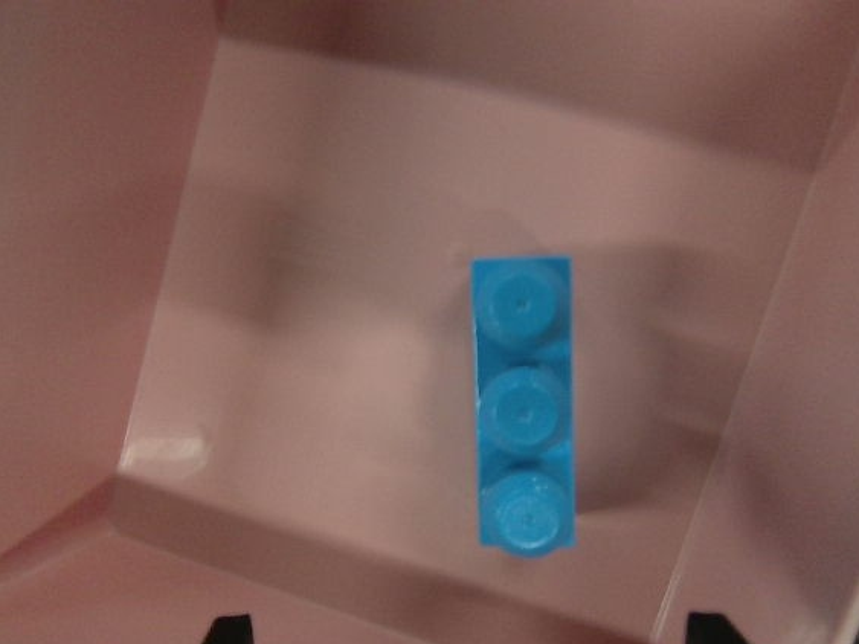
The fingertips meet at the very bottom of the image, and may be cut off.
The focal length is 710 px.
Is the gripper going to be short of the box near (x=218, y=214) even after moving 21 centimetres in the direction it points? no
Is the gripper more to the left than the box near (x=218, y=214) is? no
